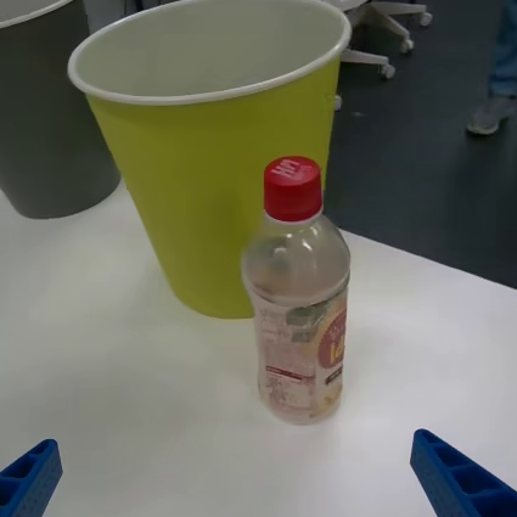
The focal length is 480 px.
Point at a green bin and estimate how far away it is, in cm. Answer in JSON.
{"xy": [213, 136], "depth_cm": 30.6}
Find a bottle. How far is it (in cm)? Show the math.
Location: (298, 299)
Opposite edges: (246, 290), (347, 290)
Apparent span = 347 − 246 = 101 px
Actual span ≈ 6.1 cm
Distance from the camera = focal length × actual span ÷ apparent span = 480 × 6.1 ÷ 101 = 29.0 cm
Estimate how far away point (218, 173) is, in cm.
33.0
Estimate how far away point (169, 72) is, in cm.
44.3
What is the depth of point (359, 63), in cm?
263.4
